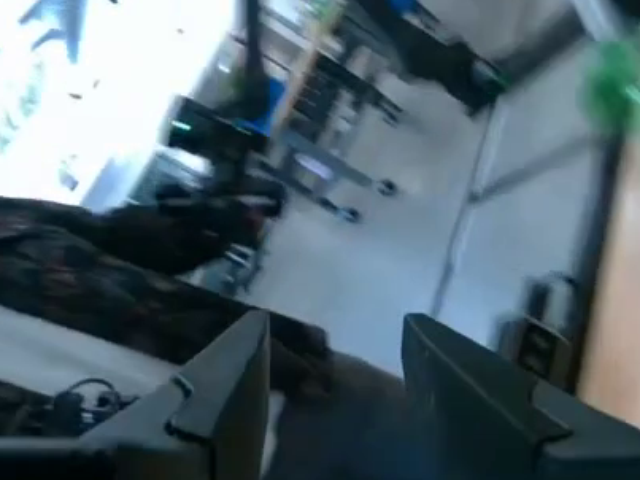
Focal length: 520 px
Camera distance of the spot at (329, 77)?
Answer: 406.8 cm.
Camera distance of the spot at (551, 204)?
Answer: 201.9 cm.
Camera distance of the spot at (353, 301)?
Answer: 337.2 cm.
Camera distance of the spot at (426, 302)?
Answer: 250.6 cm.
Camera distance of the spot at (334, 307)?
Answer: 365.1 cm.
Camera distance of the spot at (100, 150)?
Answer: 448.7 cm.
